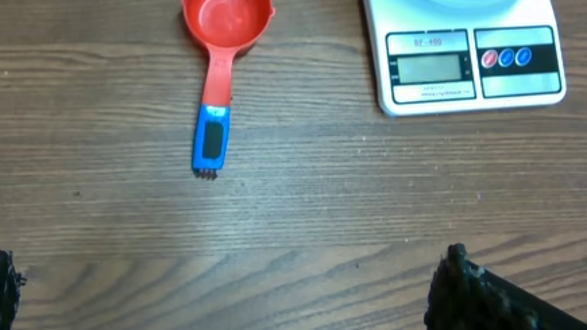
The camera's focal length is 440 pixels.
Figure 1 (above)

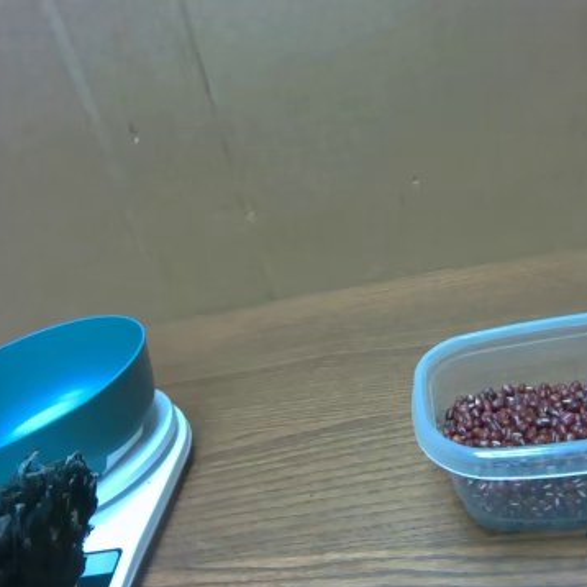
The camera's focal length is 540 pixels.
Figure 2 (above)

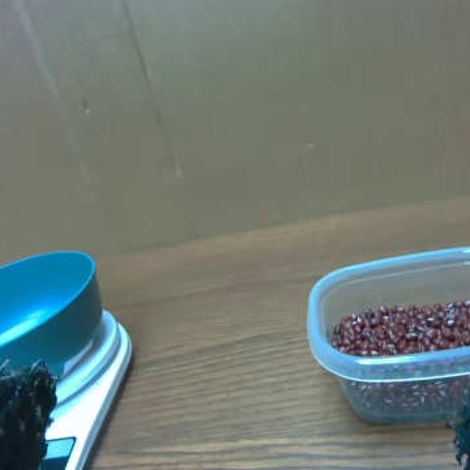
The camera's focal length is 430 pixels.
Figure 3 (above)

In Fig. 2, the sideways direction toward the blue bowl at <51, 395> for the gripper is left.
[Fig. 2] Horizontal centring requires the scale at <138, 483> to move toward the right.
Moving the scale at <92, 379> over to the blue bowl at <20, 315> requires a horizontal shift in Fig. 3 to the left.
